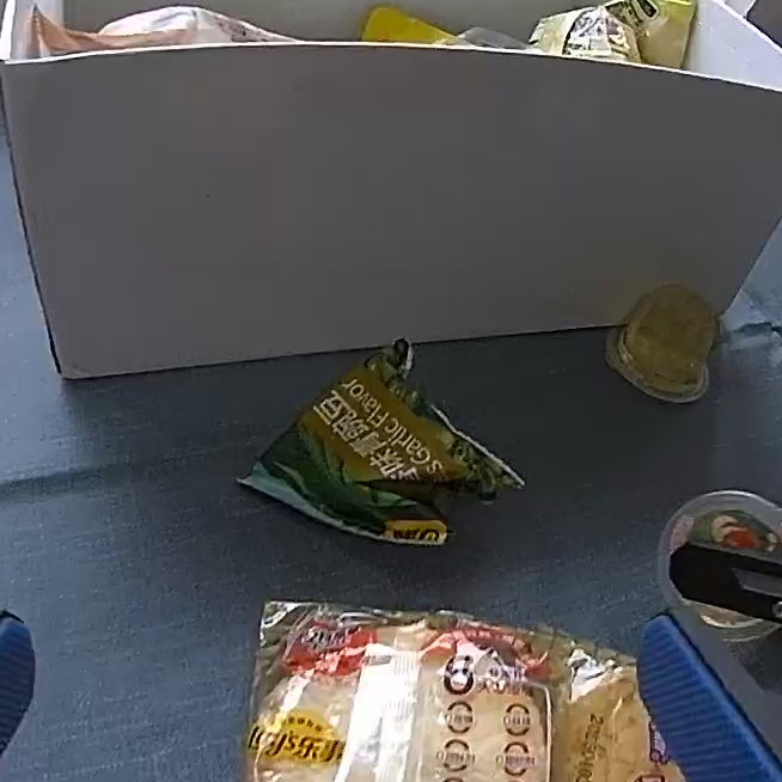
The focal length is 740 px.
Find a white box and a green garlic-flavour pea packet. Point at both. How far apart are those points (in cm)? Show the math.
White box: pixel (237, 201), depth ≈ 20.2 cm
Green garlic-flavour pea packet: pixel (370, 460), depth ≈ 20.8 cm
Difference across the image ≈ 8.2 cm
Depth difference = 20.8 − 20.2 = 0.6 cm
Distance = √(difference across the image² + depth difference²) = √(8.2² + 0.6²) = 8.2 cm
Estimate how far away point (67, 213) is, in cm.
19.0
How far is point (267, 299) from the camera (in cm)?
23.6
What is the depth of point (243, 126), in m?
0.182
